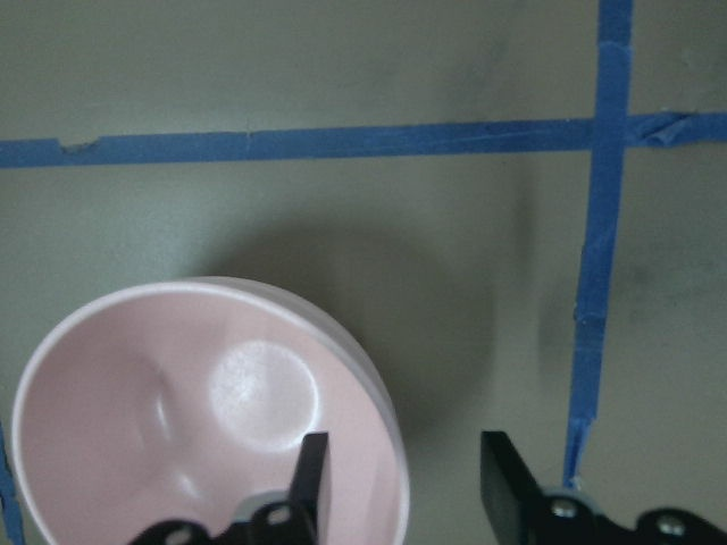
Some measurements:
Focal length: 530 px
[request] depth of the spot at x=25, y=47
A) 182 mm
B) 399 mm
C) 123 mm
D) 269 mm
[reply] A
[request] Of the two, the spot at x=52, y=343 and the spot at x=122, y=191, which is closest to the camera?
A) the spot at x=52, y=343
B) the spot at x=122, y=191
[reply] A
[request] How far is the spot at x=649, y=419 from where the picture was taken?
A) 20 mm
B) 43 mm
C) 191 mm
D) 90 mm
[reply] C
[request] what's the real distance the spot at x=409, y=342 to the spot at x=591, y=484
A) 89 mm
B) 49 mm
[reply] A
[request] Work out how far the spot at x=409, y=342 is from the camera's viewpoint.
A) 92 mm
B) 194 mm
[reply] B
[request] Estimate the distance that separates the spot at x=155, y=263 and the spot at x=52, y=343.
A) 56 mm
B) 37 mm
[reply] A
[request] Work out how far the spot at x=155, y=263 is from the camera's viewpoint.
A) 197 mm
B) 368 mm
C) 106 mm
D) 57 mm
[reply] A
